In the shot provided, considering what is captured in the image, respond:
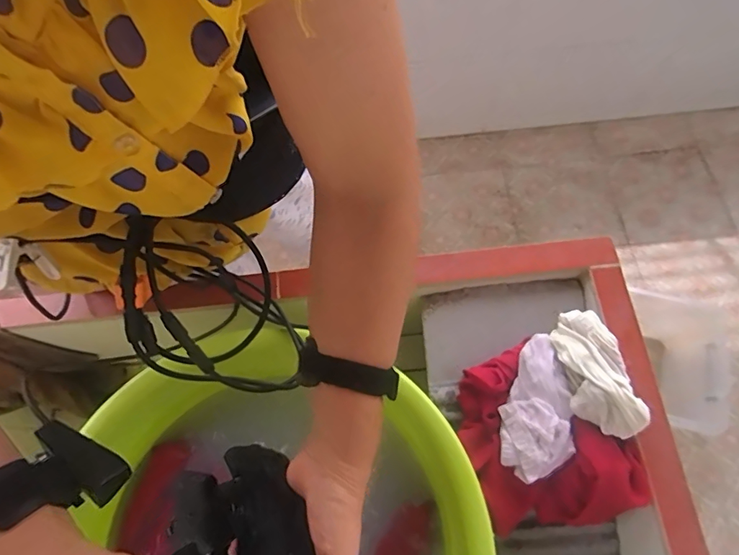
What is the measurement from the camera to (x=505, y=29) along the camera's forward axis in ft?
4.622

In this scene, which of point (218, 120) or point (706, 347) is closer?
point (218, 120)

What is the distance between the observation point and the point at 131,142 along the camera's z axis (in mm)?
253

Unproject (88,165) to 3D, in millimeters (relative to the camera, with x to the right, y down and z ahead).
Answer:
(-150, -60, 249)

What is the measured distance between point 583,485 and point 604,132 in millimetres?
1154

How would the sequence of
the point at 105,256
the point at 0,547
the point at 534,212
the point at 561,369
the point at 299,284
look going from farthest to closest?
the point at 534,212 > the point at 299,284 > the point at 561,369 > the point at 105,256 > the point at 0,547

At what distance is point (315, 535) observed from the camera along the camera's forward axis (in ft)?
1.092

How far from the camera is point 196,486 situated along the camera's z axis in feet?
1.279

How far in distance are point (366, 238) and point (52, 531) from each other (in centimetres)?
26.4

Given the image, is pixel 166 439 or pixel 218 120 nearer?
pixel 218 120

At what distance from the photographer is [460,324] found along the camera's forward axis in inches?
20.74

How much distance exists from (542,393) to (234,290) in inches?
12.82

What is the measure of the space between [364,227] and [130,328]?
189mm

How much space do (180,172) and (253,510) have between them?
0.873 ft

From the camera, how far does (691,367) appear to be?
1022 millimetres

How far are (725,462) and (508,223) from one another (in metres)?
0.761

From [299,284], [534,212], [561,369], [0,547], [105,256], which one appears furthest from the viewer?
[534,212]

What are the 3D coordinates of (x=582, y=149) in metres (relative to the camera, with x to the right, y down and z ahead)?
(0.617, -0.371, 1.357)

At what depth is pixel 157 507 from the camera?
19.82 inches

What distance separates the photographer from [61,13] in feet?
0.631

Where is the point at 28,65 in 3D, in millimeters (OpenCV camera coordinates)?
(-142, -88, 194)

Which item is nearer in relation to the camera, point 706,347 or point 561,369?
point 561,369

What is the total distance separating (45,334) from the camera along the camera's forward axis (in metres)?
0.561
